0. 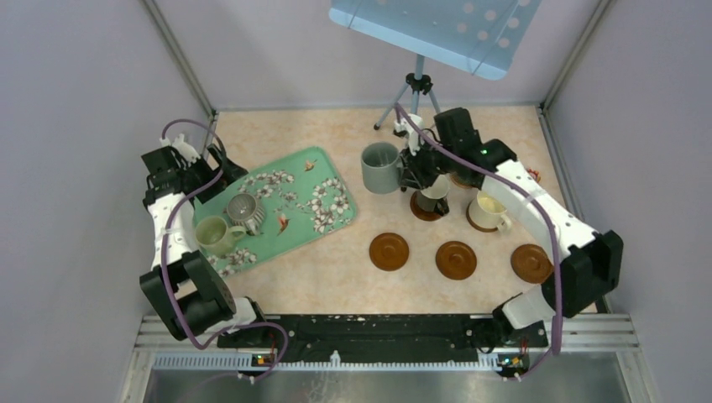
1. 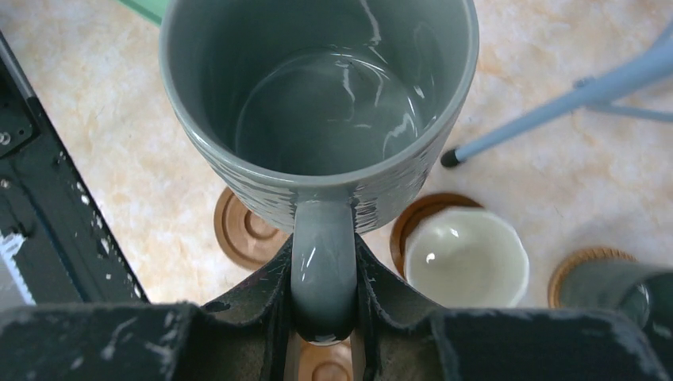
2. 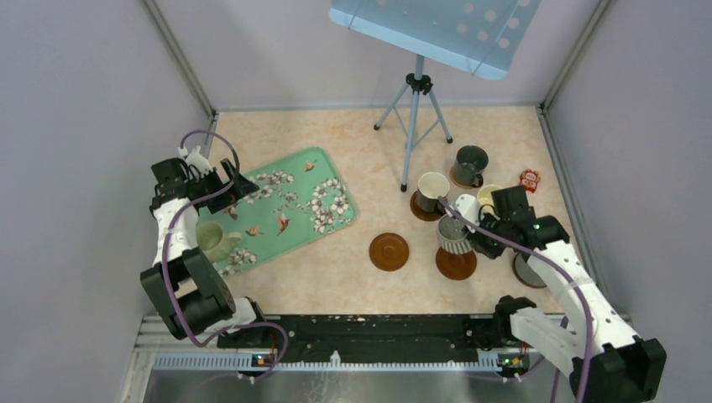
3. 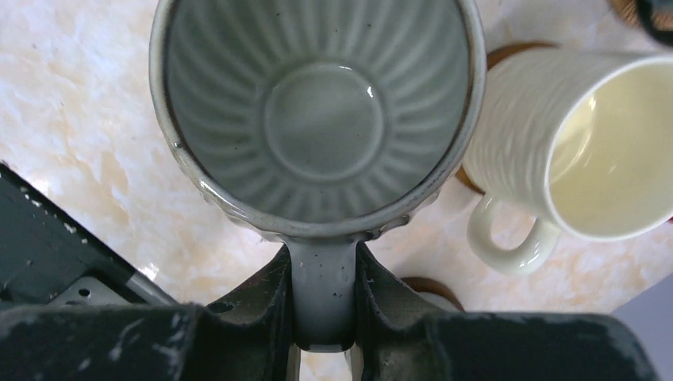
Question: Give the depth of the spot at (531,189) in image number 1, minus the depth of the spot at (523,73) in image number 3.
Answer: 16.2 centimeters

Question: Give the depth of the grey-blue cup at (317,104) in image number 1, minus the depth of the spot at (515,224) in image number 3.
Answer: -11.2 centimeters

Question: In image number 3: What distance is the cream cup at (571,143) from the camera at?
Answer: 23.8 centimeters

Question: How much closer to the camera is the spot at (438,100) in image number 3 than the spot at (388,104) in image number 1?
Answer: 4.0 centimeters

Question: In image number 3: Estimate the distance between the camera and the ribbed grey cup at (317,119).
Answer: 14.8 centimeters

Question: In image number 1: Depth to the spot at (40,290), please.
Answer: 39.8 centimeters

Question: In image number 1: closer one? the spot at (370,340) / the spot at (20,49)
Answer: the spot at (370,340)

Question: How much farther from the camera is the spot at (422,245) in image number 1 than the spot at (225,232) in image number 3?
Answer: 11.4 centimeters

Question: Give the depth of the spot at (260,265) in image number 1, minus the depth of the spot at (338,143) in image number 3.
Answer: 21.6 centimeters

